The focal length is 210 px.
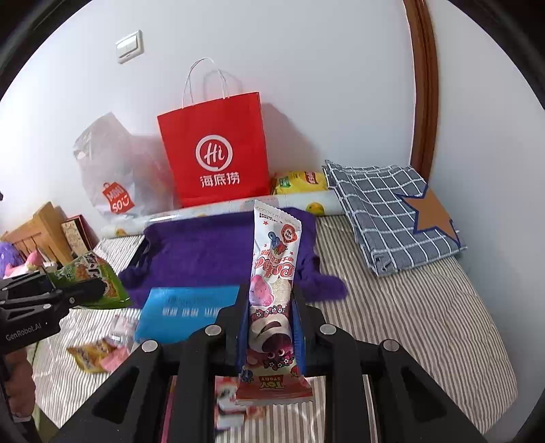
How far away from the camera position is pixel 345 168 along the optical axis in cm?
48.6

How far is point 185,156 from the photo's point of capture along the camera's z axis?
1.399ft

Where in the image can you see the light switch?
(129, 46)

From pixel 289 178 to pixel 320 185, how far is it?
0.080 m

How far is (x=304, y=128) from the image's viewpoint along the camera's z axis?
493 mm

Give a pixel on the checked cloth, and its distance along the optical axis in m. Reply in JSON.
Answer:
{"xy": [391, 211], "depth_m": 0.392}

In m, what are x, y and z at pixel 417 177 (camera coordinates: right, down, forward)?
(0.387, -0.155, 0.430)

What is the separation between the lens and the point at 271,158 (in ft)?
1.791

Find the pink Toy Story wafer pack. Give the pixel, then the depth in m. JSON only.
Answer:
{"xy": [272, 283], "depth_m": 0.105}

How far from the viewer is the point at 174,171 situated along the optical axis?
1.476ft

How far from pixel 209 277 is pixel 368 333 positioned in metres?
0.265

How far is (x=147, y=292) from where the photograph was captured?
0.930 ft

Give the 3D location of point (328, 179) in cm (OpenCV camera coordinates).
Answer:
(15.4, -14.8, 51.5)

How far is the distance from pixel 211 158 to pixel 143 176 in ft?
0.589

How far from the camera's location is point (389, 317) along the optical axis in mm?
250

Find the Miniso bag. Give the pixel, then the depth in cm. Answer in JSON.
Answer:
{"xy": [112, 177], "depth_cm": 39.1}

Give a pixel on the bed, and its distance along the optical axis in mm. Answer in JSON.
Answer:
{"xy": [408, 306], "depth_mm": 256}

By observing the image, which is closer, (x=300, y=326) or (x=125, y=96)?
(x=300, y=326)

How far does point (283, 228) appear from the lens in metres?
0.116

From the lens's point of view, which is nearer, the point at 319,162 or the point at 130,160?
the point at 130,160

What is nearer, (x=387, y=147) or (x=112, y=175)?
(x=112, y=175)

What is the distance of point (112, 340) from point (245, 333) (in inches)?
11.90

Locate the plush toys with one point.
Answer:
(13, 259)
